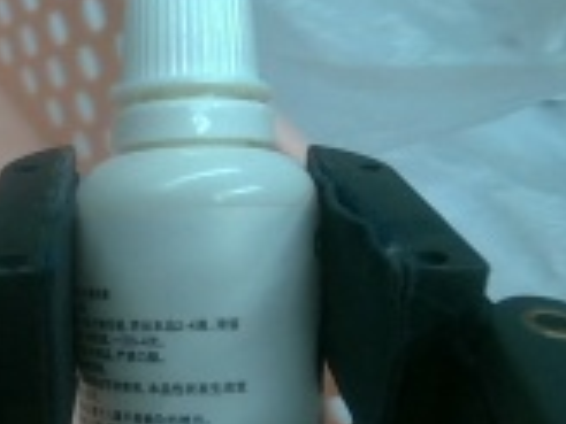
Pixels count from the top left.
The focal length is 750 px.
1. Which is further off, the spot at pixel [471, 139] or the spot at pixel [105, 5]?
the spot at pixel [471, 139]
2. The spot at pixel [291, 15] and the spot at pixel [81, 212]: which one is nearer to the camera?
the spot at pixel [81, 212]
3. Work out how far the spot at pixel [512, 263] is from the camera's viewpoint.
~25.2 centimeters
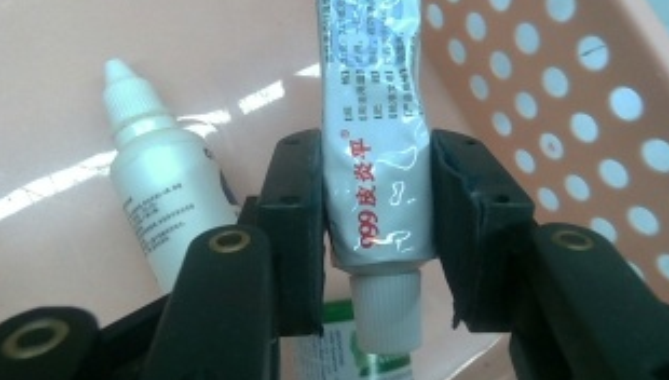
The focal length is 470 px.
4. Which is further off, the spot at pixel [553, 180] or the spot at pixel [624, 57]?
the spot at pixel [553, 180]
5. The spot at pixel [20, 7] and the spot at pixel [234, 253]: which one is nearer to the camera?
the spot at pixel [234, 253]
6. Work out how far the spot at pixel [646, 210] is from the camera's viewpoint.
~12.2 centimeters
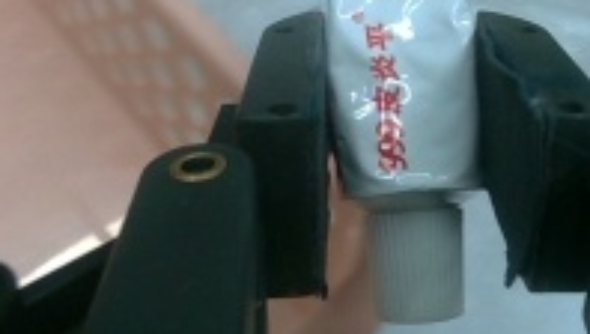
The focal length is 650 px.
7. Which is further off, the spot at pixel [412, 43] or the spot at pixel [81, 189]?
the spot at pixel [81, 189]
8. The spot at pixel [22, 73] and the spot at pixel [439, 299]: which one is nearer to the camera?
the spot at pixel [439, 299]
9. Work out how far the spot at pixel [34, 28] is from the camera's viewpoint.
~24.1 centimeters
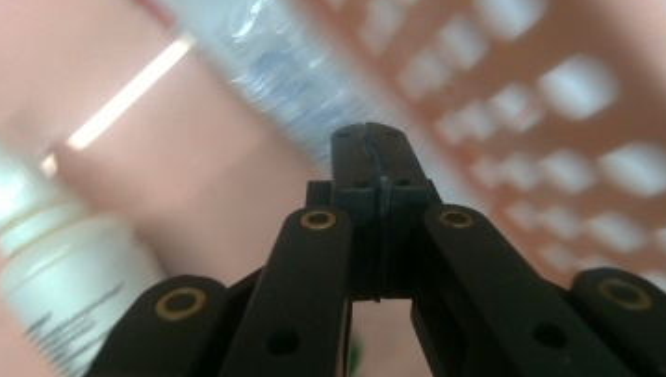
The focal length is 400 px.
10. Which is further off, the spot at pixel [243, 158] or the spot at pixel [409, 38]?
the spot at pixel [243, 158]
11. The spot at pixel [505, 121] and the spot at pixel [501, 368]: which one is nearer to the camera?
the spot at pixel [501, 368]
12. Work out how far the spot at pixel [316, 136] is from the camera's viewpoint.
~10.8 centimeters
